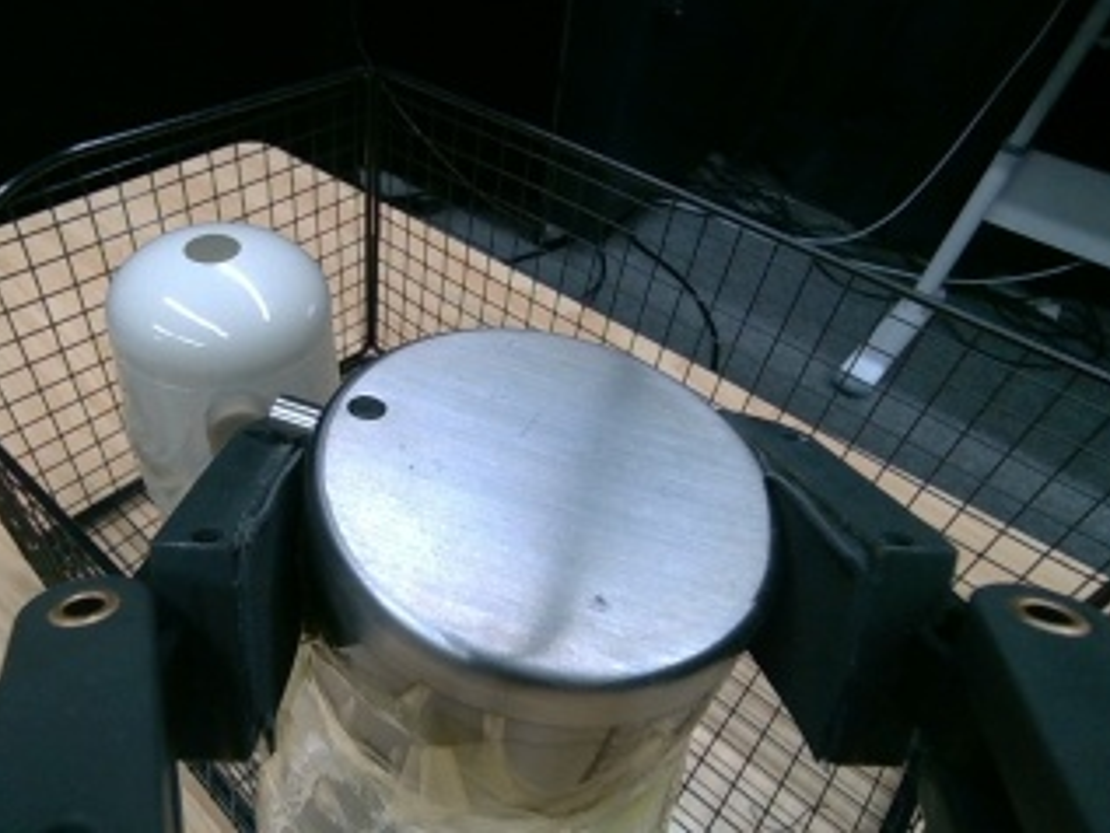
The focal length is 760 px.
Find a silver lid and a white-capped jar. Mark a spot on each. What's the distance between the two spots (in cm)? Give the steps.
Silver lid: pixel (544, 526), depth ≈ 6.9 cm
White-capped jar: pixel (218, 292), depth ≈ 18.3 cm
Difference across the image ≈ 7.5 cm
Depth difference = 18.3 - 6.9 = 11.4 cm
Distance = √(difference across the image² + depth difference²) = √(7.5² + 11.4²) = 13.6 cm
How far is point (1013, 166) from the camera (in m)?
1.375
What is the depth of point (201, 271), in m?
0.185
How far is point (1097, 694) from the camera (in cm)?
5.3
